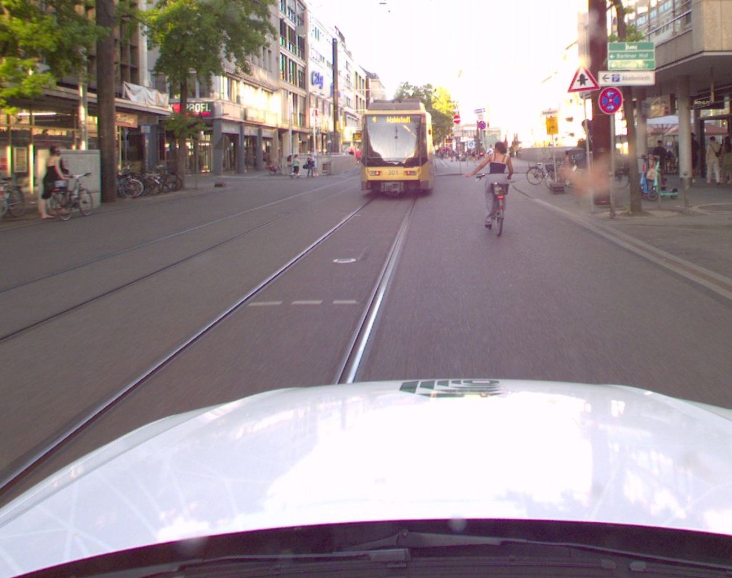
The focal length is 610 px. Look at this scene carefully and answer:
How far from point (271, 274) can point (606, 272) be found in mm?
4315

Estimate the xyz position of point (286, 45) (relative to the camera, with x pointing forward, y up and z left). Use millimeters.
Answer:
(59074, 23999, 7934)

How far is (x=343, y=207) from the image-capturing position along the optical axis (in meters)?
17.6

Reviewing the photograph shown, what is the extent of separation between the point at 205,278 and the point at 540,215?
872 cm

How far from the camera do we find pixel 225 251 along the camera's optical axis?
10375 millimetres

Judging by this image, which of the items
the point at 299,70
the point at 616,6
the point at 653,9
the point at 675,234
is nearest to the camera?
the point at 675,234

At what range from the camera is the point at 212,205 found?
1904 centimetres

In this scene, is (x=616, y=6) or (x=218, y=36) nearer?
(x=616, y=6)

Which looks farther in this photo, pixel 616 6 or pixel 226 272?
pixel 616 6

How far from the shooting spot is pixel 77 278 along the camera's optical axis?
8.63 m

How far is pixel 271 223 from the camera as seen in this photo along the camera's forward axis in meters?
14.2

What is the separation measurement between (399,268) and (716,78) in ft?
59.0

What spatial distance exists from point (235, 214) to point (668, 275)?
469 inches

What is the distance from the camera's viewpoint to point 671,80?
20.1 metres

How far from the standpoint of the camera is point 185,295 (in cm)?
718

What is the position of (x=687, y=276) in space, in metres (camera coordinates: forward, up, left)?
(7.17, 0.13, -3.93)

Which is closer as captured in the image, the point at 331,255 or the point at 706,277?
the point at 706,277

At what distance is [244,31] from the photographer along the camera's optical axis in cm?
2298

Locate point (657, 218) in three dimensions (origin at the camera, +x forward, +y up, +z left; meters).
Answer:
(12.25, 1.41, -6.19)

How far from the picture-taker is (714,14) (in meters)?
14.1

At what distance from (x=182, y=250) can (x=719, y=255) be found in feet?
27.4

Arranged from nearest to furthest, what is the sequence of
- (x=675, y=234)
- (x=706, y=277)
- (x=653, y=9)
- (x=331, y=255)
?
1. (x=706, y=277)
2. (x=331, y=255)
3. (x=675, y=234)
4. (x=653, y=9)

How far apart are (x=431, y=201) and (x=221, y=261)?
1043 cm
